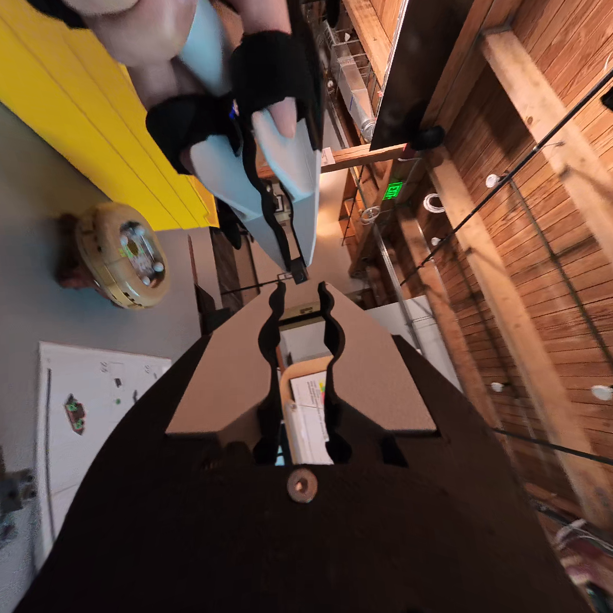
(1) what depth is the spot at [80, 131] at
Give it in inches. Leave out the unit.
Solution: 8.9
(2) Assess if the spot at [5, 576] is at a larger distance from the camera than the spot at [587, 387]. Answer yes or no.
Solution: no
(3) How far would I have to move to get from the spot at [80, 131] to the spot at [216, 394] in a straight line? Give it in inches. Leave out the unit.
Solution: 11.5
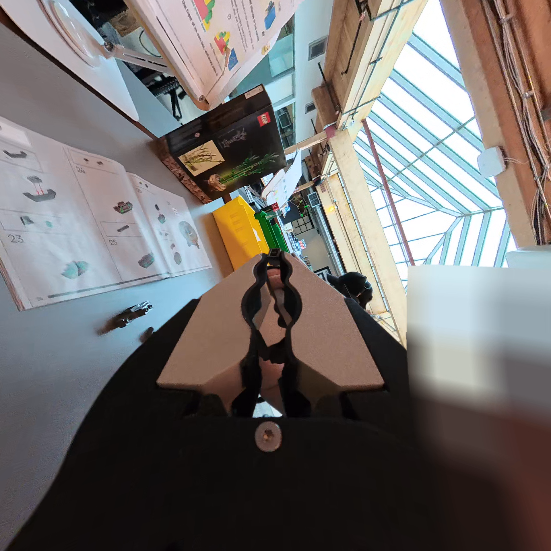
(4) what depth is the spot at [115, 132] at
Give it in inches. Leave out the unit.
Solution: 14.7
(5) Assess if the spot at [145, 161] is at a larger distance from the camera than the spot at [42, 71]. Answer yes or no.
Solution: yes
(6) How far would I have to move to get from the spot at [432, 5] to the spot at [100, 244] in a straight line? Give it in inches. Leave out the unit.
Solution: 234.0
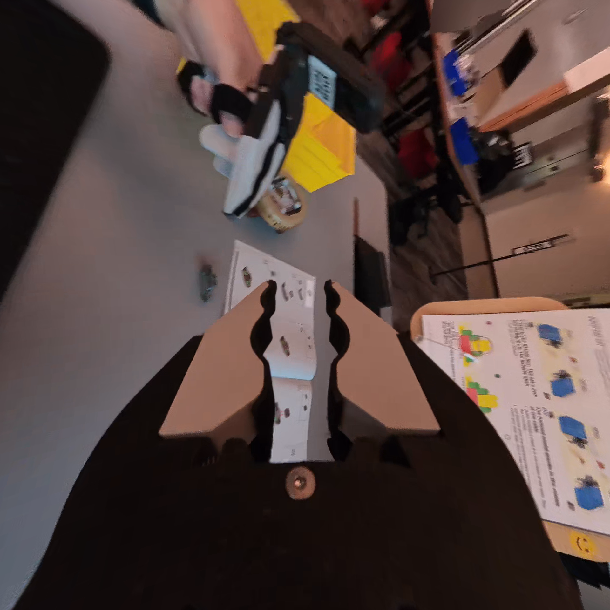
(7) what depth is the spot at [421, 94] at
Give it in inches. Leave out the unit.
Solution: 103.6
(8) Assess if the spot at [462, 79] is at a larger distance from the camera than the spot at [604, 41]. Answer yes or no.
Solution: no
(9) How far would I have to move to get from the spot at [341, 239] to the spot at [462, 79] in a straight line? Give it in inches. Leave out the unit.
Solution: 106.5
